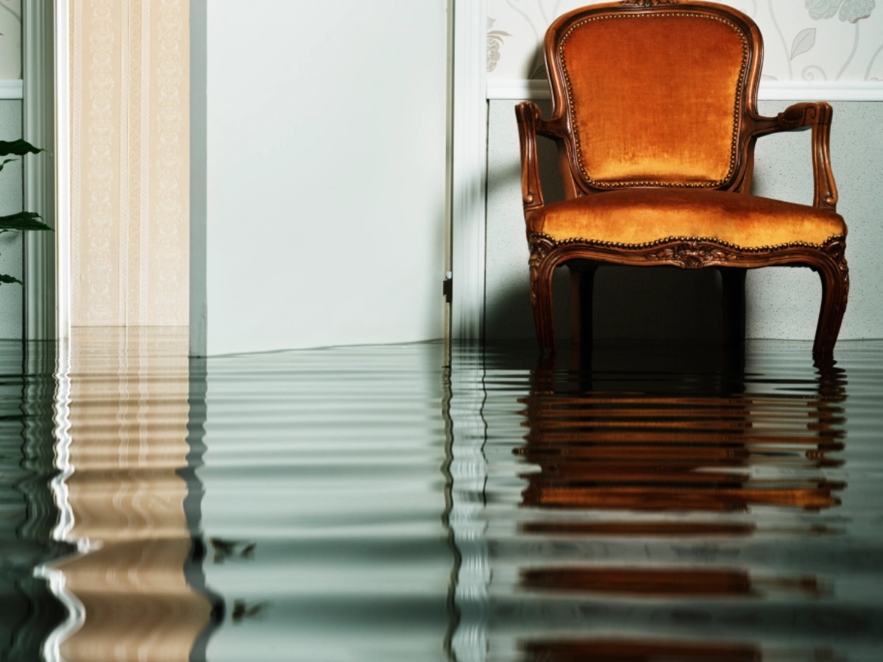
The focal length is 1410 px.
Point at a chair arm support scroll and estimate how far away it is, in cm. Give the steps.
Position in the image: (529, 154)
Endpoints: (526, 101), (531, 208)
Size in the image = sqrt((531 - 526)**2 + (208 - 101)**2) = 107 px
Physical size ~ 21.6 cm
Depth = focal length * physical size / size in the image = 1410 * 21.6 / 107 = 284.6 cm
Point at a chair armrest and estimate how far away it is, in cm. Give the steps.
Position in the image: (820, 144)
Endpoints: (793, 104), (836, 209)
Size in the image = sqrt((836 - 793)**2 + (209 - 104)**2) = 113 px
Physical size ~ 23.1 cm
Depth = focal length * physical size / size in the image = 1410 * 23.1 / 113 = 288.2 cm
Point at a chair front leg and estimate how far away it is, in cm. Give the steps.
Position in the image: (542, 292)
Endpoints: (538, 237), (546, 351)
Size in the image = sqrt((546 - 538)**2 + (351 - 237)**2) = 114 px
Physical size ~ 22.3 cm
Depth = focal length * physical size / size in the image = 1410 * 22.3 / 114 = 275.8 cm
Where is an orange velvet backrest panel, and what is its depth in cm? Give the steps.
Position in the image: (653, 97)
Endpoints: (556, 45), (736, 140)
Size in the image = sqrt((736 - 556)**2 + (140 - 45)**2) = 204 px
Physical size ~ 45.9 cm
Depth = focal length * physical size / size in the image = 1410 * 45.9 / 204 = 317.2 cm
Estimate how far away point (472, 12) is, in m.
3.391
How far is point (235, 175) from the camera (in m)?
2.600
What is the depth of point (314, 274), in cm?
279.6
